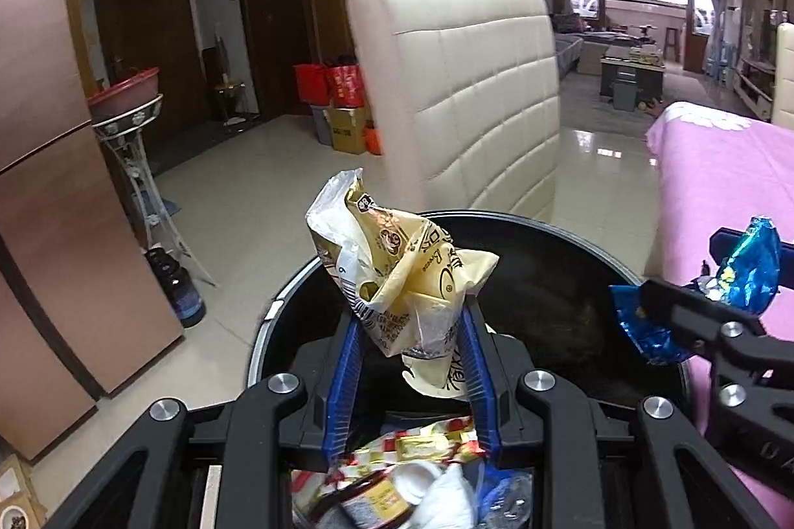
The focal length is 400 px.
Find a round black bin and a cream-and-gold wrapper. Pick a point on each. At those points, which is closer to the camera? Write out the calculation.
Round black bin: pixel (545, 294), depth ~ 24.5 cm
Cream-and-gold wrapper: pixel (401, 274), depth ~ 10.8 cm
Comparison: 10.8 < 24.5
Answer: cream-and-gold wrapper
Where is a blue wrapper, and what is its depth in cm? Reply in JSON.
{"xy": [743, 282], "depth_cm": 10.9}
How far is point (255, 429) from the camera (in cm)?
6.2
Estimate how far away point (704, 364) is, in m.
0.163
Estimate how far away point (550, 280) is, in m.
0.240
